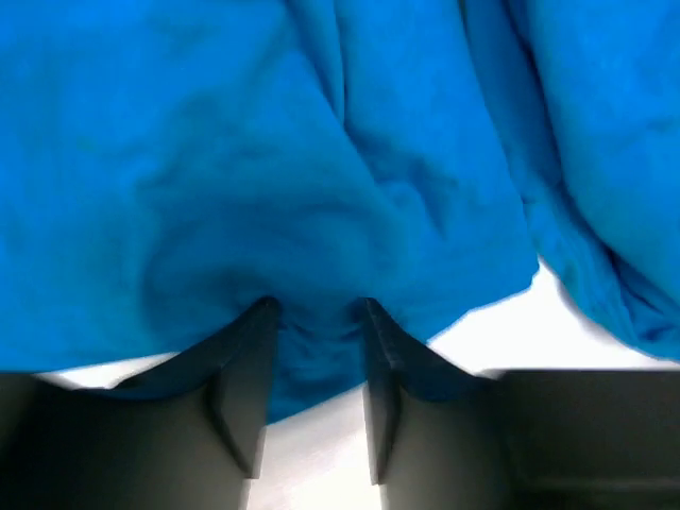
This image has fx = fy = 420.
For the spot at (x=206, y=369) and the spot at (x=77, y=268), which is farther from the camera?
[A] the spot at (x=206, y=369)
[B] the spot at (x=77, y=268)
B
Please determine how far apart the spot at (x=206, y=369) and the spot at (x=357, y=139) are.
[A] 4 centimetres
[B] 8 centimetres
B
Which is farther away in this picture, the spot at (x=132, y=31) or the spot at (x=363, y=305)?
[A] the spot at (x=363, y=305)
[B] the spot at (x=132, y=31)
A
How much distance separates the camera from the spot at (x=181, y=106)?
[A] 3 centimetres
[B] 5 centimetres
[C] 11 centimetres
C
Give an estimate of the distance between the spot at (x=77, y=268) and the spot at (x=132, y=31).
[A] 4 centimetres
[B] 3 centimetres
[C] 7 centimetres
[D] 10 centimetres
C
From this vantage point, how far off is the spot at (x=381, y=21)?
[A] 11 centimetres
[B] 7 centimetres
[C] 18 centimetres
A
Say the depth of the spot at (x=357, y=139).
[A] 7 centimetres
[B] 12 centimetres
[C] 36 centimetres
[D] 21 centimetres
B
